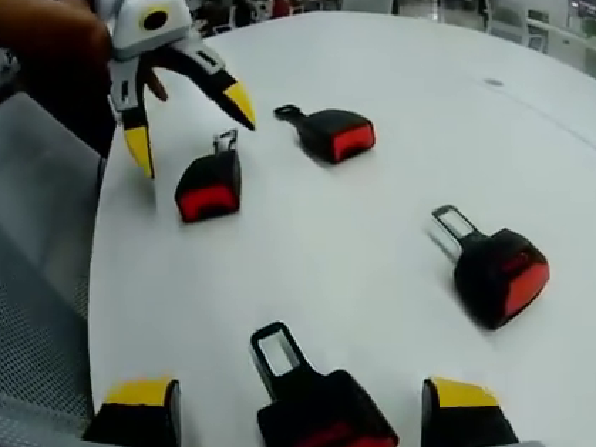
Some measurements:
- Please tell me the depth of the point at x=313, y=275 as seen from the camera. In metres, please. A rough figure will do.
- 0.19 m
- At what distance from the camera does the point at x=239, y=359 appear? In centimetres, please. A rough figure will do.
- 16 cm
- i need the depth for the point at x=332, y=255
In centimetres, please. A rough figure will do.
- 20 cm
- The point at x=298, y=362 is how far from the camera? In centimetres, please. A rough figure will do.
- 14 cm
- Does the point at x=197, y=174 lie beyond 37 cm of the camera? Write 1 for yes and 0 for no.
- 0
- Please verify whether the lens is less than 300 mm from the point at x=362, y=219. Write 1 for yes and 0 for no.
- 1
